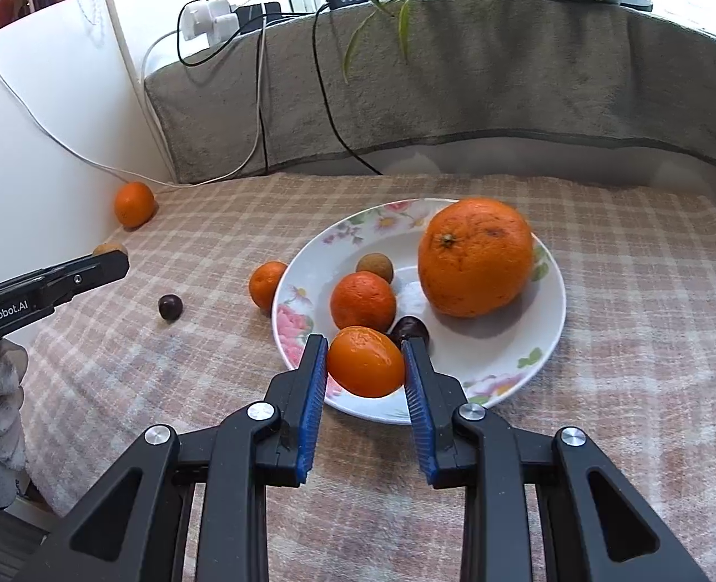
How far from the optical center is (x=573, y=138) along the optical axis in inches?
9.91

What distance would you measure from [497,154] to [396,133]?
4.60 inches

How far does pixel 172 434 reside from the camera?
0.066 metres

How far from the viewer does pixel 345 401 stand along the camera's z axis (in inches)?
6.24

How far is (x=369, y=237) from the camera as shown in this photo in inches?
10.18

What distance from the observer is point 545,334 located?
0.526 feet

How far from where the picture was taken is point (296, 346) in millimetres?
192

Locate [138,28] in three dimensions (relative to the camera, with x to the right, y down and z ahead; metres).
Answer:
(-0.371, -0.421, 0.348)

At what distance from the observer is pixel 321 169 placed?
16.33 inches

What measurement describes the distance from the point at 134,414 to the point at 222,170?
39.7 centimetres

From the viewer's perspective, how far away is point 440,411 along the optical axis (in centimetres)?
8.1

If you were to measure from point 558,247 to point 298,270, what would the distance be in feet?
0.666

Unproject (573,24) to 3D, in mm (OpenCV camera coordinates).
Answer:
(199, -237, 192)

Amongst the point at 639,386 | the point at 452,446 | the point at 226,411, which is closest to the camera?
the point at 452,446

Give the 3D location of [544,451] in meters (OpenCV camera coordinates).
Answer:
(0.044, 0.040, 0.067)

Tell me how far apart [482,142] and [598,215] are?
0.492 ft

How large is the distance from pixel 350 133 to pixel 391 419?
0.330 meters

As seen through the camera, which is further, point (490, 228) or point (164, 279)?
point (164, 279)

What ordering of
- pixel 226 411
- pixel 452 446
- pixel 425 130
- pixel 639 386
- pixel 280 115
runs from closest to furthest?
pixel 452 446 → pixel 639 386 → pixel 226 411 → pixel 425 130 → pixel 280 115

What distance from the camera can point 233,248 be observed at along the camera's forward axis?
12.82 inches

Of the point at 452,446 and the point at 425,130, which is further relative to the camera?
the point at 425,130

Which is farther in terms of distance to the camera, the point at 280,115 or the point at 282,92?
the point at 280,115

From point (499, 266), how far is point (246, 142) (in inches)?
15.79
